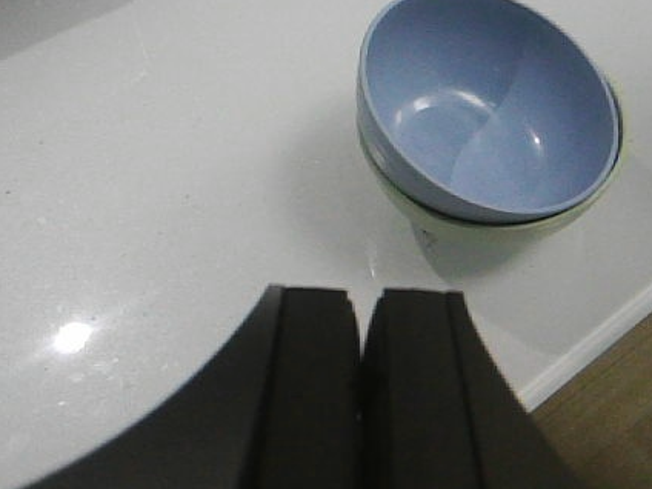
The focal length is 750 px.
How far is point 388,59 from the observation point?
0.380 metres

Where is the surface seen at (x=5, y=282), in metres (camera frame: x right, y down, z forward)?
(-0.169, 0.019, 0.415)

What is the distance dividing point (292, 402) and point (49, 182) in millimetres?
394

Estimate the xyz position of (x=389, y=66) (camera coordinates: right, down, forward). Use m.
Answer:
(0.033, -0.092, 0.383)

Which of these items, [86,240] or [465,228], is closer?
[465,228]

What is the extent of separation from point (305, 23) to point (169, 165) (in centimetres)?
13.5

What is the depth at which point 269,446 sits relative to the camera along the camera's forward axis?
0.081 meters

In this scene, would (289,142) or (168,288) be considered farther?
(289,142)

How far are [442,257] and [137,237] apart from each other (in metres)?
0.166

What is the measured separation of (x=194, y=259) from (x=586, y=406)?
89.5cm

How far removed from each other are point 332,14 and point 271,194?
0.147 m

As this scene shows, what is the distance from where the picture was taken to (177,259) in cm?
41.2

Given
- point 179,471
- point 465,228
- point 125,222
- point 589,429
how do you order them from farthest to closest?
1. point 589,429
2. point 125,222
3. point 465,228
4. point 179,471

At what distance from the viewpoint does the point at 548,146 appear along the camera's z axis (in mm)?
398

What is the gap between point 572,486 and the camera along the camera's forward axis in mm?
75

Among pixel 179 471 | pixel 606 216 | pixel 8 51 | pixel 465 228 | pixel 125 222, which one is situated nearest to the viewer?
pixel 179 471

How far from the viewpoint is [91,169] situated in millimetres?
448

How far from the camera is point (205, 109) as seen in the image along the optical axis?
46.3 cm

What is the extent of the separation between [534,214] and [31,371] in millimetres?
254

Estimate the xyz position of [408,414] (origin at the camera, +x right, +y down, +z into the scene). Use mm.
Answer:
(9, 19, 86)

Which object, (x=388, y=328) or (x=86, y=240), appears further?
(x=86, y=240)

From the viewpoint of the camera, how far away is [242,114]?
18.04 inches

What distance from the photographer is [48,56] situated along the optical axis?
0.497 metres
